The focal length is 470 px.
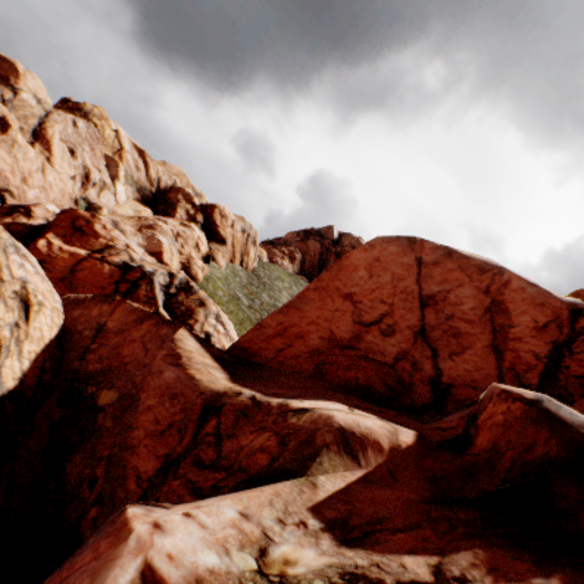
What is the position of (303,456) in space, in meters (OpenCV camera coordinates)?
(0.30, 3.97, 10.82)

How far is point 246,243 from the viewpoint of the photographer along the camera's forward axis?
5950cm

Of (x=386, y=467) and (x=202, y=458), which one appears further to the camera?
(x=202, y=458)

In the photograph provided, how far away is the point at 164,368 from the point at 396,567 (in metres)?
10.1

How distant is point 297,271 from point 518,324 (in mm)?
52747

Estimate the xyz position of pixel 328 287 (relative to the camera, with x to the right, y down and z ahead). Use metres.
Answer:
(2.07, -0.08, 25.39)

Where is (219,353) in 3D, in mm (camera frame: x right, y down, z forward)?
(-2627, 2433, 17929)

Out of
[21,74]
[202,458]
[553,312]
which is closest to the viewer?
[202,458]

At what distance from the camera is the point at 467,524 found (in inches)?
352

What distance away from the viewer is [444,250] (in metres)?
25.6

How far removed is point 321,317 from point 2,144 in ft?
68.4

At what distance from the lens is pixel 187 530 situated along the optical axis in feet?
24.1

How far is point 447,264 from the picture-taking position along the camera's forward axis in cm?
2490

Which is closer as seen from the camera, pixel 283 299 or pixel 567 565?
pixel 567 565

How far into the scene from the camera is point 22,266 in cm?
1762

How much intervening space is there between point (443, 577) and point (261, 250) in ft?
209

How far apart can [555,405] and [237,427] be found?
8675 millimetres

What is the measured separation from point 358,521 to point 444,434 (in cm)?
561

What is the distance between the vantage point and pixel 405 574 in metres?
7.21

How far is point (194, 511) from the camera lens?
7.82 meters

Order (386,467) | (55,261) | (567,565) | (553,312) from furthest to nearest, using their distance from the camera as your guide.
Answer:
1. (55,261)
2. (553,312)
3. (386,467)
4. (567,565)

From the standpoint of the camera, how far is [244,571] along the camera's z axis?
700 centimetres
